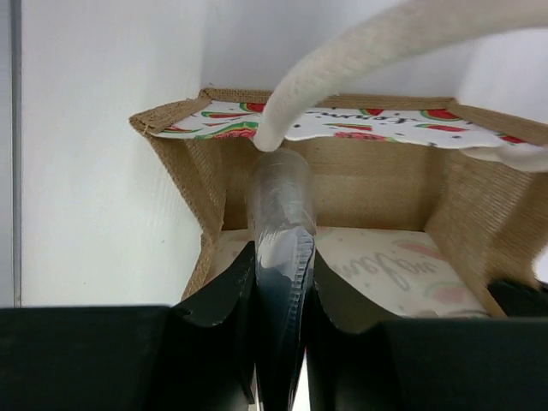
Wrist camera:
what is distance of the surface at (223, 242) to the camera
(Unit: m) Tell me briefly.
Depth: 0.28m.
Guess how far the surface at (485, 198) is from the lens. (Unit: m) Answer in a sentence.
It's roughly 0.21m from the lens.
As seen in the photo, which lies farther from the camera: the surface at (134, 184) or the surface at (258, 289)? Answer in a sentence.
The farther one is the surface at (134, 184).
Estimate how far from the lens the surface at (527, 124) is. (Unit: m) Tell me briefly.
Around 0.19m.
